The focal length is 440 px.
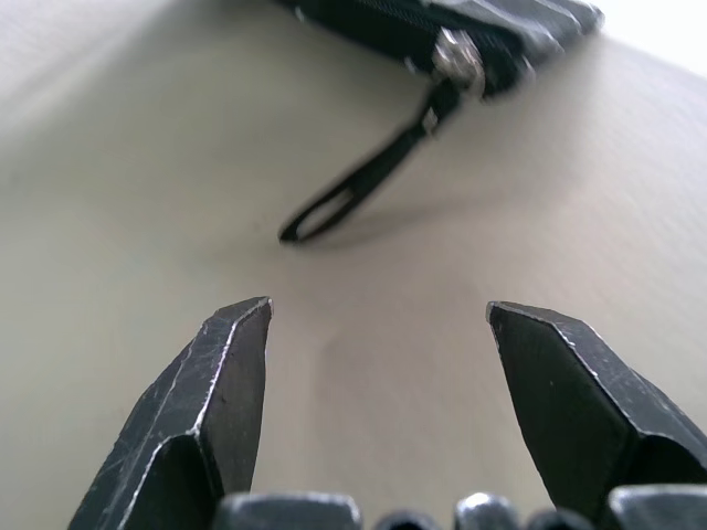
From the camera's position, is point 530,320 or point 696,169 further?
point 696,169

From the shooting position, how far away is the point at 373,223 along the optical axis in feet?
0.463

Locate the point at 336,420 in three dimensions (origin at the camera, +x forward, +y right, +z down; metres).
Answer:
(0.108, -0.003, 0.039)

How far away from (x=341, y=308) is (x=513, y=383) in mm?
53

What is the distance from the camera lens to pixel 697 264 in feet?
0.412

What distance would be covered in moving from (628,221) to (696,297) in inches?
1.14

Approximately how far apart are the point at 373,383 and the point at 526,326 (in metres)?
0.044

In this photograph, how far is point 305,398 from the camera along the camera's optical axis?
4.36 inches

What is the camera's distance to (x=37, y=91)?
0.655 ft

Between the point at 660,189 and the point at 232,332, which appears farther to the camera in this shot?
the point at 660,189

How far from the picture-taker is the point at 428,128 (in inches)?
5.24

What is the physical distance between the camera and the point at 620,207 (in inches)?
5.45

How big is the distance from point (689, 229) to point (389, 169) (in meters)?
0.094

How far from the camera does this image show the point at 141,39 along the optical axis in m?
0.211

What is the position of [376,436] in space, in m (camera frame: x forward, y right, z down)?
(0.105, 0.007, 0.041)

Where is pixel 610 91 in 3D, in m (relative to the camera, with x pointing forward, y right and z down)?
(0.162, 0.099, -0.065)

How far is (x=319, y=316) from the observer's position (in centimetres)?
12.5

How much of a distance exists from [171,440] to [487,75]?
4.36 inches

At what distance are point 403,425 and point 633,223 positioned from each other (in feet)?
0.317

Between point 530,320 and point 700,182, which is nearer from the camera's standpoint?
point 530,320

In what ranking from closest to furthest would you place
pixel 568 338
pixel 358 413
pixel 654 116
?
pixel 568 338 < pixel 358 413 < pixel 654 116

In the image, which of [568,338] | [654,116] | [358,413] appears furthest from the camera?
[654,116]

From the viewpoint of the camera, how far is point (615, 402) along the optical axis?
61mm
